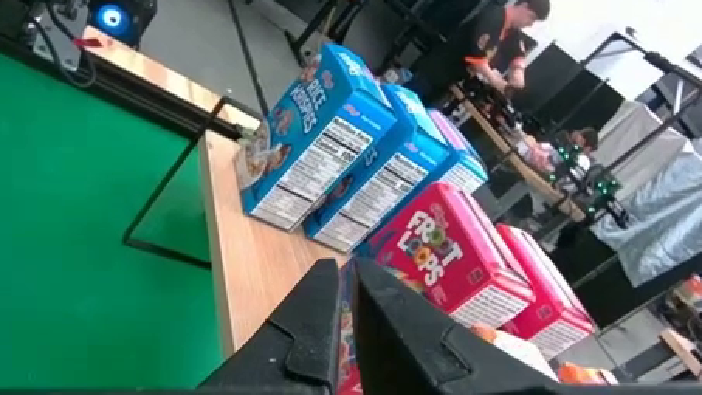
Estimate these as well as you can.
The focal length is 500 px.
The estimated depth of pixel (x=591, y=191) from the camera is 11.9 ft.
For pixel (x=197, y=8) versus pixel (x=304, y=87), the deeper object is pixel (x=197, y=8).
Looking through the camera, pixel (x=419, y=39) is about 14.3 ft away.
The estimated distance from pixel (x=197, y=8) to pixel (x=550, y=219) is 9.4 ft.
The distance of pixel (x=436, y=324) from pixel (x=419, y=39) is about 14.8 ft.
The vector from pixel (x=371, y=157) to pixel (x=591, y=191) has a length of 11.9 ft.
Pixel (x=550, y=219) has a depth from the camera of 11.9 ft.
